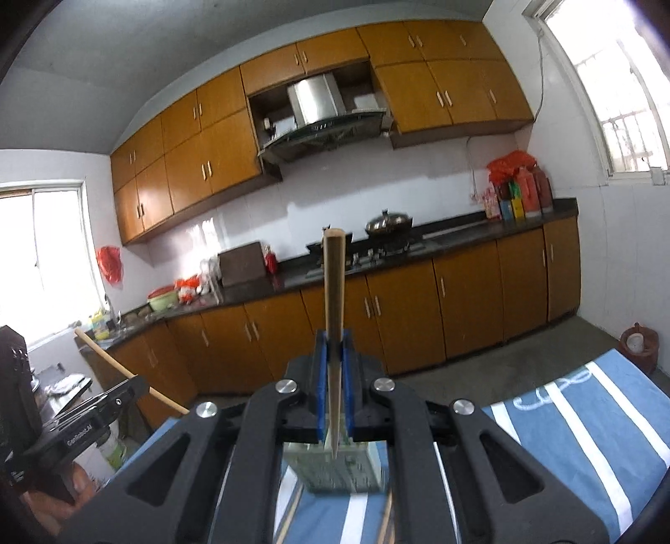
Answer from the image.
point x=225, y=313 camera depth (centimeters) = 154
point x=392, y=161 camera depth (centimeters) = 177
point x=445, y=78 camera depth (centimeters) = 125
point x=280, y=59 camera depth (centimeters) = 134
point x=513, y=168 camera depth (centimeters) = 140
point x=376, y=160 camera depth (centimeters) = 178
